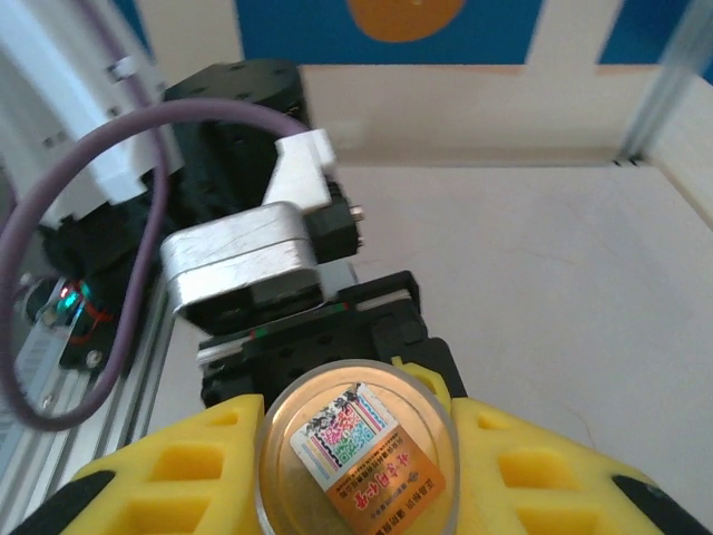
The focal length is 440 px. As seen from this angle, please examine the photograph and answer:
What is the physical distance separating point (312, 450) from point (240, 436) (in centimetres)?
1.3

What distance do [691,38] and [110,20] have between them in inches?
29.54

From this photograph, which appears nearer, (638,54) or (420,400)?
(420,400)

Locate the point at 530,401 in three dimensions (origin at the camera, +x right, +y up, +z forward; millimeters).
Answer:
(173, -132, 428)

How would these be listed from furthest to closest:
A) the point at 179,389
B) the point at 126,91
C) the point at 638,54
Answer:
1. the point at 638,54
2. the point at 179,389
3. the point at 126,91

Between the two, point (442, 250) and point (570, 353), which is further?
point (442, 250)

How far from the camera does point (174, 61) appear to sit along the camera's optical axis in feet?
1.99

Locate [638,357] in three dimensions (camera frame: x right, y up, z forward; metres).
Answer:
(0.305, -0.096, 0.464)

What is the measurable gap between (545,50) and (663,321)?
0.41 metres

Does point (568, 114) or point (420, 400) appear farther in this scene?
point (568, 114)

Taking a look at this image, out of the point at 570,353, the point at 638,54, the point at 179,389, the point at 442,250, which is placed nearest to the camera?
the point at 179,389

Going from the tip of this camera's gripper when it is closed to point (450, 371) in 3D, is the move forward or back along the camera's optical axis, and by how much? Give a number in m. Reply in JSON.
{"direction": "forward", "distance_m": 0.065}

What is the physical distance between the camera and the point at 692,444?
403mm

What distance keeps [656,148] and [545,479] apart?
0.84 m

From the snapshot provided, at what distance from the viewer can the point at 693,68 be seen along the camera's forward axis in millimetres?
640

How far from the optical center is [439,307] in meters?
0.50

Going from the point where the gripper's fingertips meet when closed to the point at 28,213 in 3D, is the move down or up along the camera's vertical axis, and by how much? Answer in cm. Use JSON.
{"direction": "up", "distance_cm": 5.1}

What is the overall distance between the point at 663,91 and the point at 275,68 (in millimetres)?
728

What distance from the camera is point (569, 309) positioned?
1.658 ft

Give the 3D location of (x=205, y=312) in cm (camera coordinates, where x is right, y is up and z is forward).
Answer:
(-4.2, -1.3, 12.3)

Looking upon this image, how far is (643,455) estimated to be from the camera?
1.299ft

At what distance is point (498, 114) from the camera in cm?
70.4

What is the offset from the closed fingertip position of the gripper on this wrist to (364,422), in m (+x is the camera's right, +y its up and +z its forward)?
(0.000, 0.008, -0.022)

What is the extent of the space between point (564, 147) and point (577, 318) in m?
0.39

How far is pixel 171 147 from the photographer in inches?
9.54

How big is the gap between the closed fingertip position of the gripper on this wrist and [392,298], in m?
0.09

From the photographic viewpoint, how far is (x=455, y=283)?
0.53 metres
